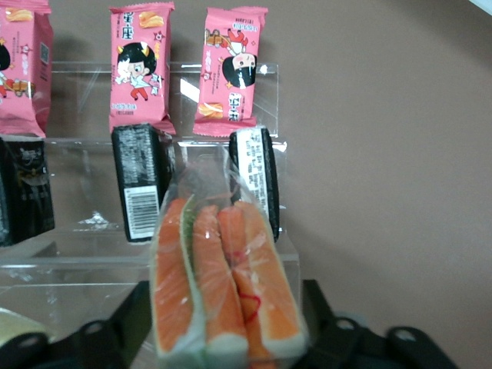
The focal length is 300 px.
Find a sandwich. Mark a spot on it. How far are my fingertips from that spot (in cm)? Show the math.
Where the fingertips would meet: at (230, 286), depth: about 15.5 cm
Sandwich: at (218, 285), depth: about 10.2 cm
Ahead = object depth - fingertip depth = 10.2 - 15.5 = -5.3 cm
Right of the fingertips: about -0.1 cm
Down from the fingertips: about -1.8 cm
Distance = sqrt(ahead^2 + right^2 + down^2) = sqrt((-5.3)^2 + (-0.1)^2 + (-1.8)^2) = 5.6 cm
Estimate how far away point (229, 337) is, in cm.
8.3
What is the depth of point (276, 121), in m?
0.329
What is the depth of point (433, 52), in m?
0.332
